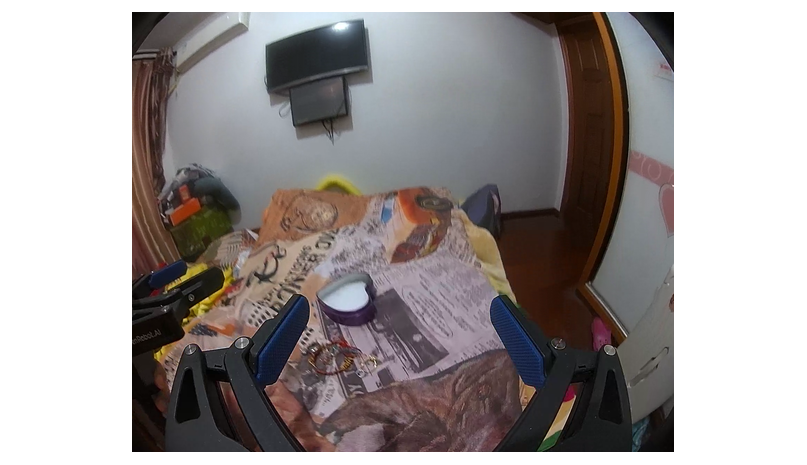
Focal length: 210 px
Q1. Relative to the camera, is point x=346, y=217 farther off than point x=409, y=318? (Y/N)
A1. Y

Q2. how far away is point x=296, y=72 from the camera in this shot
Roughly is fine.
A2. 101 cm

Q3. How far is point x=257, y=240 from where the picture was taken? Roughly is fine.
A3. 65 cm

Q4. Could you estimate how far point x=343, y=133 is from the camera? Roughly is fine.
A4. 134 cm

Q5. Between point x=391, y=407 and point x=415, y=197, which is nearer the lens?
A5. Point x=391, y=407

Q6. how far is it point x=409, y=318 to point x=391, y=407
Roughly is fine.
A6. 14 cm

